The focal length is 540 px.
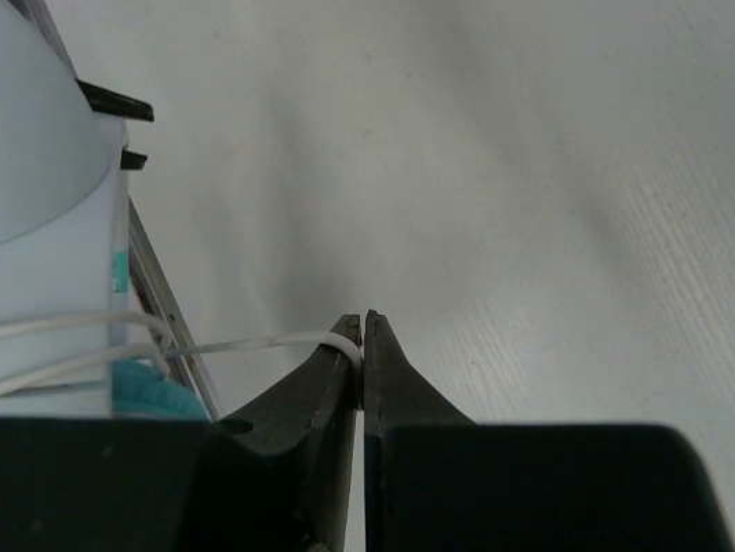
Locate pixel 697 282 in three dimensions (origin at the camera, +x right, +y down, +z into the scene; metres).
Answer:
(0.181, 0.003, 0.288)

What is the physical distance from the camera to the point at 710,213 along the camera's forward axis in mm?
282

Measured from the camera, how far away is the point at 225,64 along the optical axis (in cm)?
39.4

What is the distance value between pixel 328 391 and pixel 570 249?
25.8cm

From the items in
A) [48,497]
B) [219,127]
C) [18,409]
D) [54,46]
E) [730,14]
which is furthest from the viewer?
[54,46]

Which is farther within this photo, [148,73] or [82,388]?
[148,73]

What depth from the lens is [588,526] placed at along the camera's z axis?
0.100 feet

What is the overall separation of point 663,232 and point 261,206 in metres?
0.264

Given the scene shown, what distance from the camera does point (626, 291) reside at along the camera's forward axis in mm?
303

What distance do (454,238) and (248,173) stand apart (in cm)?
16.0

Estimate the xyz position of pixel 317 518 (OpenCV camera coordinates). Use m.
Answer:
(-0.006, 0.027, 0.061)

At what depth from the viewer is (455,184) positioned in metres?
0.336

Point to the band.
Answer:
(62, 327)

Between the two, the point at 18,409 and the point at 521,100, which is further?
the point at 521,100

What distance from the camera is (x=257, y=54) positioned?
1.254ft

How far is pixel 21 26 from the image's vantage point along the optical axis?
0.369 ft

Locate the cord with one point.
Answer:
[265, 341]

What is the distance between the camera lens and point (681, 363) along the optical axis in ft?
0.970

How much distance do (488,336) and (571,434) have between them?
0.312 meters
